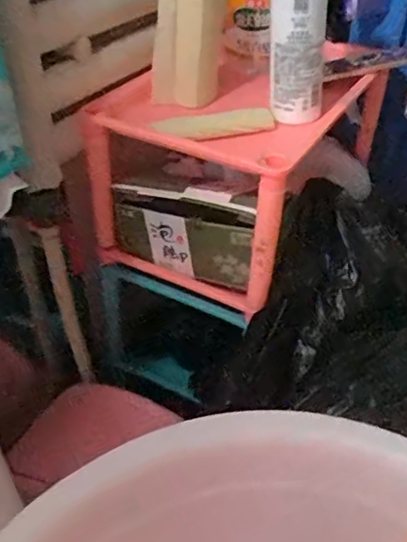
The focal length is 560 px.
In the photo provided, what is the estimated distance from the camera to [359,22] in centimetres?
84.8

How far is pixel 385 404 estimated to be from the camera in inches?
27.92

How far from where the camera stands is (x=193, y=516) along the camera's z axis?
0.448m

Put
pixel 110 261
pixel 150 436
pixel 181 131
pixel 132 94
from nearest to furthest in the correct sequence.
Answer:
pixel 150 436
pixel 181 131
pixel 132 94
pixel 110 261

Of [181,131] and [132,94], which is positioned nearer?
[181,131]

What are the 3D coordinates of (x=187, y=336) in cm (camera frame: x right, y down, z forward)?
(-2.4, 10.1, 87.4)

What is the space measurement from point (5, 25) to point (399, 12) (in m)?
0.623

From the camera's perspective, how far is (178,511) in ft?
1.461

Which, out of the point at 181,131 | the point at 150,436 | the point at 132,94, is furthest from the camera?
the point at 132,94

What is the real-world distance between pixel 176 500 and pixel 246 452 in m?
0.066

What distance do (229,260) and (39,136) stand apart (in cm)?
26.3

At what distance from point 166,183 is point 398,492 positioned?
1.483 feet

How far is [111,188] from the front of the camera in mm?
712

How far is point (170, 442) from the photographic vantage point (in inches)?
16.95

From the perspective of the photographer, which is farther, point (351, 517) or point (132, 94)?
point (132, 94)

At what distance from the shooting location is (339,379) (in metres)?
0.694

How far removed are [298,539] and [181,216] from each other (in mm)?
377

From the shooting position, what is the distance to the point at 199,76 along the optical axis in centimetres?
70.5

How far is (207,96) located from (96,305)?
0.333 meters

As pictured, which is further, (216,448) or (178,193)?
(178,193)

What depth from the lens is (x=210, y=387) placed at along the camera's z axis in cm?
86.0

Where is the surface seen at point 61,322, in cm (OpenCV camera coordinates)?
(-19.8, 7.2, 79.4)

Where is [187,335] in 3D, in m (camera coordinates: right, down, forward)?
(-0.024, 0.099, 0.874)
